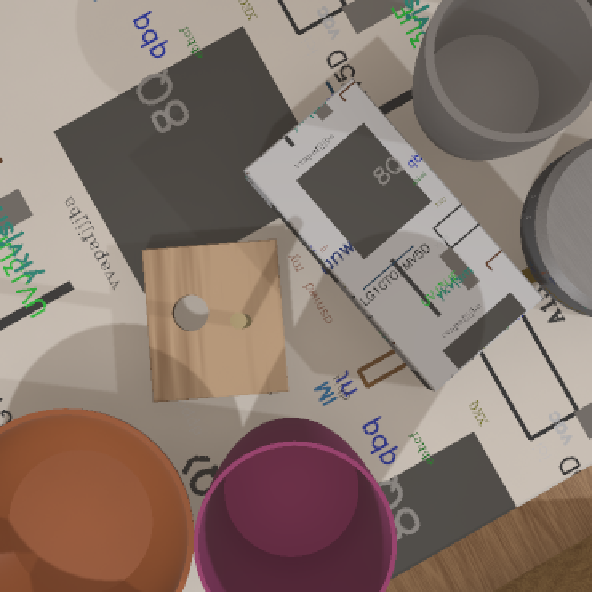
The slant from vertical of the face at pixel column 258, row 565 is 3 degrees.
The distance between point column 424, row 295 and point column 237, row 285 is 0.088 metres.
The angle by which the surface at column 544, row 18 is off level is 87 degrees.
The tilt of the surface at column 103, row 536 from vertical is 90 degrees.
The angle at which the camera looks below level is 88 degrees.
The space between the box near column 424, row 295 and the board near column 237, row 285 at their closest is 0.008 metres.
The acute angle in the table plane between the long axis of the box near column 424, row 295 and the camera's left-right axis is 49 degrees.
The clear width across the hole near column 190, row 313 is 0.017 metres.
